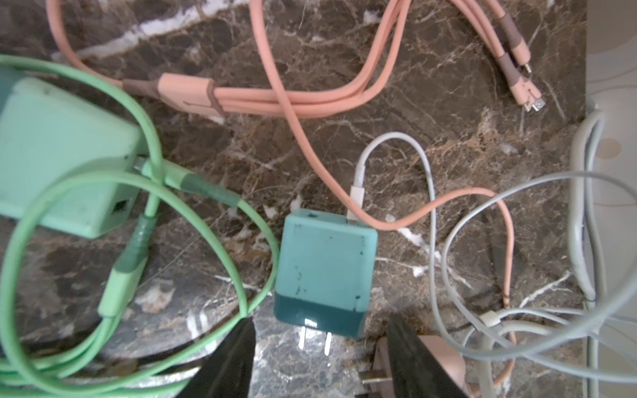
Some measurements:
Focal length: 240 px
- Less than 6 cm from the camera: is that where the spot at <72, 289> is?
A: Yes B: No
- B: No
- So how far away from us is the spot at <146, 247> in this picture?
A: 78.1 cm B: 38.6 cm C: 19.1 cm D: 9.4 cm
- D: 9.4 cm
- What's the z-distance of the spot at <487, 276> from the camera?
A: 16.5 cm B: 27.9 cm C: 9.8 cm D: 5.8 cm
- A: 16.5 cm
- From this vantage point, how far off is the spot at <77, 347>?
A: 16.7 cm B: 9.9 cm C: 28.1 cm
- B: 9.9 cm
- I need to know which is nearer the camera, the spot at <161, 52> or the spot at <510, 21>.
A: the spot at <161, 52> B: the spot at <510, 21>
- A: the spot at <161, 52>
